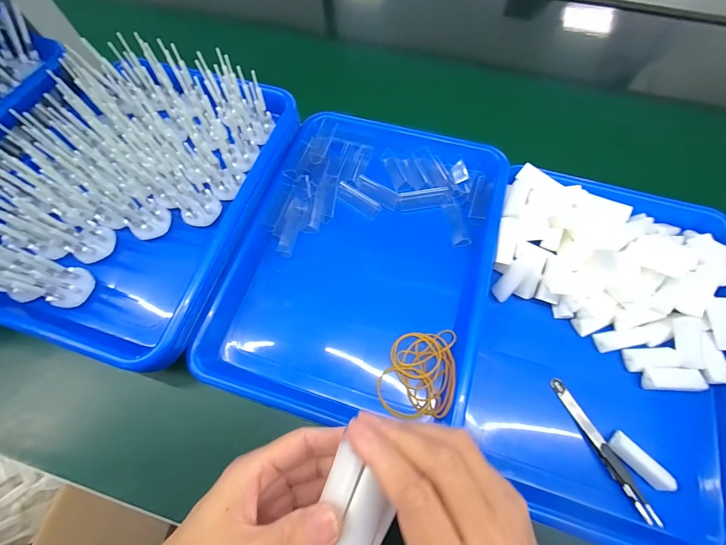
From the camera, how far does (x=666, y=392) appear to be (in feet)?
0.965

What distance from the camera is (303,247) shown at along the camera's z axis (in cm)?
35.3

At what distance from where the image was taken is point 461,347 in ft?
0.966

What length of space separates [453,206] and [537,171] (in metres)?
0.091

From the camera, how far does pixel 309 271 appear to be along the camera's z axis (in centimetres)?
35.0

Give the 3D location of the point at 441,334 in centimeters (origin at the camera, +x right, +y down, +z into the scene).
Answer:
(7.6, 6.0, 31.3)

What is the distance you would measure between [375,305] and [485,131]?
45.10 inches

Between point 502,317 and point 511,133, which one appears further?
point 511,133

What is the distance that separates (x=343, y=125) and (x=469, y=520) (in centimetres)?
38.6

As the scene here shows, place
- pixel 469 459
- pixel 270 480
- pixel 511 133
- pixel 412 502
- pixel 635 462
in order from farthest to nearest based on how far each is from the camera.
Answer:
pixel 511 133 > pixel 635 462 > pixel 270 480 > pixel 469 459 > pixel 412 502

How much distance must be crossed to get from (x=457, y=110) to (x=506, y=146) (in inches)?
9.13

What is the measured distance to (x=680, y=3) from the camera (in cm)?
102.0

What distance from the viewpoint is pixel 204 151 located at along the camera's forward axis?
1.108 feet

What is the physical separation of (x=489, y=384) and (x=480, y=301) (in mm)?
78

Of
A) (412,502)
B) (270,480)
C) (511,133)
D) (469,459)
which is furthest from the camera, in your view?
(511,133)

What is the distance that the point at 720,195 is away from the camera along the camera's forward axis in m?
0.827

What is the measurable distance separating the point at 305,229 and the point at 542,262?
24.7 cm

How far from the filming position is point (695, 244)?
32.3cm

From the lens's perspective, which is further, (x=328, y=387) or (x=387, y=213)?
(x=387, y=213)

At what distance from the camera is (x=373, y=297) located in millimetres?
351

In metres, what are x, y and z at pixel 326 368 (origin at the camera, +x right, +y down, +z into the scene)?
(-0.036, 0.094, 0.314)

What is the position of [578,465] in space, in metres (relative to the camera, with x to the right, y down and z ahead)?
(0.185, 0.166, 0.278)

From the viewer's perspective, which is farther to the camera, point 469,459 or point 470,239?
point 470,239
